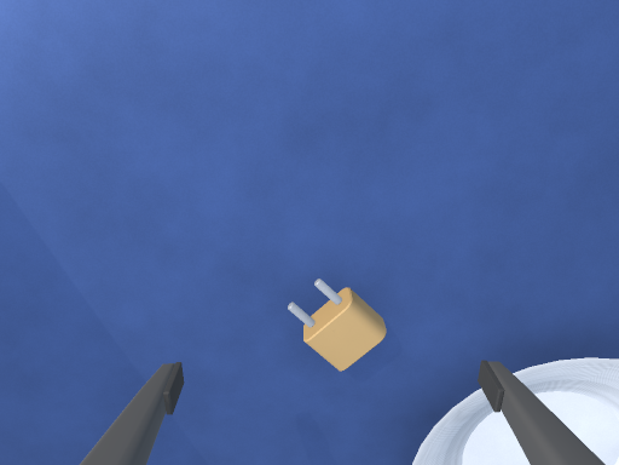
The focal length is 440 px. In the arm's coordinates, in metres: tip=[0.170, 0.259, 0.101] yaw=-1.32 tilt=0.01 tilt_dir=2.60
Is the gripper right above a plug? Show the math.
Plug: at (341, 327)
Where the gripper would land: (324, 289)
Gap right in the picture ≈ 0.008 m
Gap up in the picture ≈ -0.017 m
Picture right, in the arm's axes = (cos(yaw), sin(yaw)) = (cos(-1.32), sin(-1.32)) = (0.248, -0.969)
Picture up, in the arm's axes = (-sin(yaw), cos(yaw)) = (0.969, 0.248)
Move = gap right × picture right + gap up × picture up = 0.008 × (0.248, -0.969) + (-0.017) × (0.969, 0.248) = (-0.014, -0.012) m
New position = tip + move = (0.170, 0.259) + (-0.014, -0.012) = (0.156, 0.247) m
Length of the move = √((-0.014)² + (-0.012)²) = 0.018 m
Lined up (within 0.02 m)? 0.018 < 0.02, so yes
